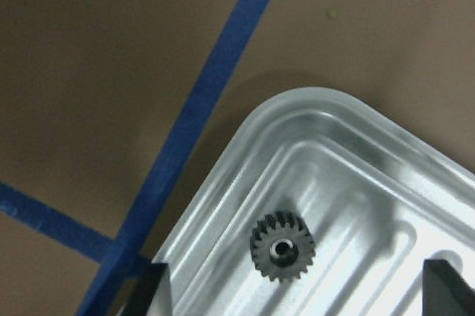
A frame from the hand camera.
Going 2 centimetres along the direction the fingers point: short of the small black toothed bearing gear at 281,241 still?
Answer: No
